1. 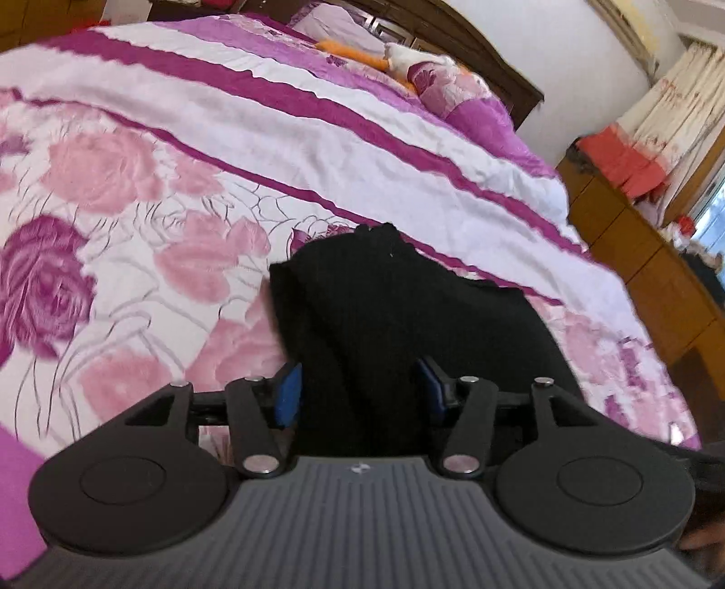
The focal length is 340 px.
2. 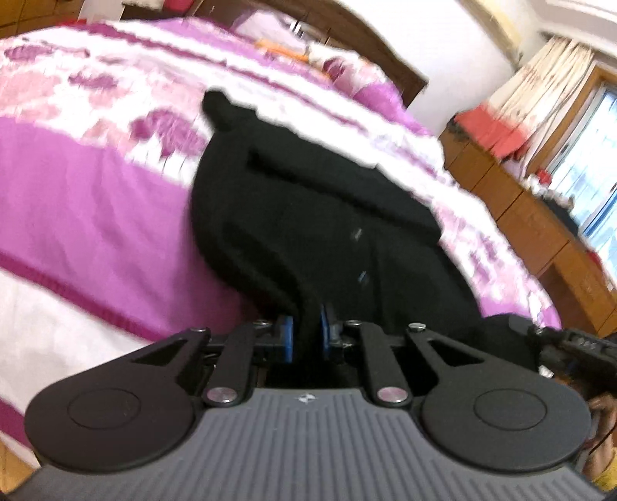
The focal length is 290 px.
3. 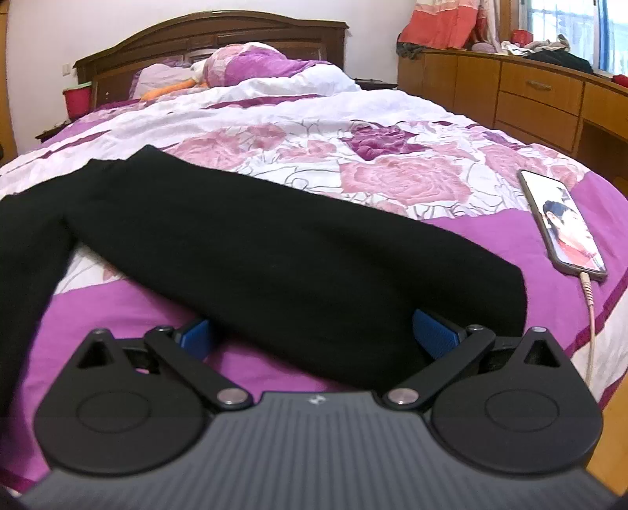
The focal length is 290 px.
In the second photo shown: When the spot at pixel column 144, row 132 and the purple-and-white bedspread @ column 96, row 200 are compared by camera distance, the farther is the spot at pixel column 144, row 132.
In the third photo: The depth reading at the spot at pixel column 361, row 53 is 194.3 cm.
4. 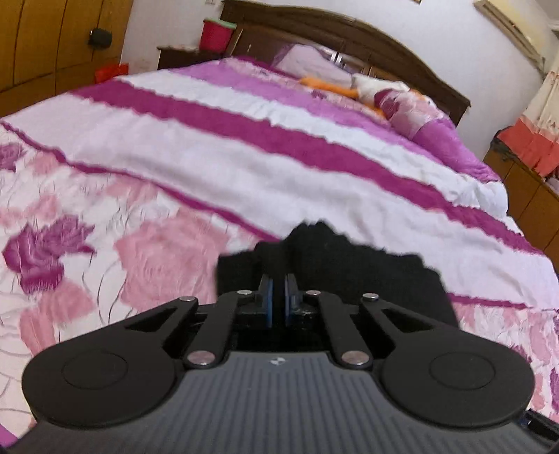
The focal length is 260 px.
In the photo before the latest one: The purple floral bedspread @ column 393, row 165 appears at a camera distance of 28.7 cm.
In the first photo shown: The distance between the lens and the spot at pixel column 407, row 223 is 35.7 cm.
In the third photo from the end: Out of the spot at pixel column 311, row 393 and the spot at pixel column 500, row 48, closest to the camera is the spot at pixel column 311, row 393.
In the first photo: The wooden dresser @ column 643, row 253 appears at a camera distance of 134.0 cm.
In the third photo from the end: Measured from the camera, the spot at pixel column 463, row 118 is 221.2 cm away.
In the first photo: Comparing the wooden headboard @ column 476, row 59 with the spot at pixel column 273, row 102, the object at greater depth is the wooden headboard @ column 476, row 59.
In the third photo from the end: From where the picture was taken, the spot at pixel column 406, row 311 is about 26.2 cm away.
